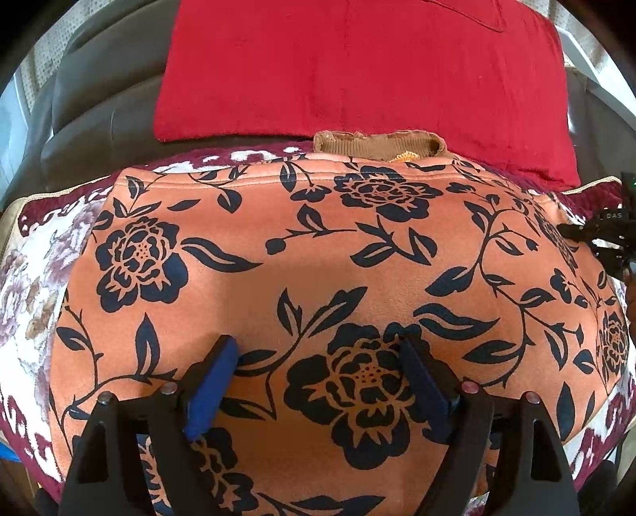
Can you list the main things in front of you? Orange floral cushion or garment, red fabric, patterned cloth, dark padded seat, black gripper jaws
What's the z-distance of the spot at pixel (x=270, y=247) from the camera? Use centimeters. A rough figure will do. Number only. 12
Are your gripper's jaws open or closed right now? Open
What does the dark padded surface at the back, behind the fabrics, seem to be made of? It seems to be made of leather or a leather-like material.
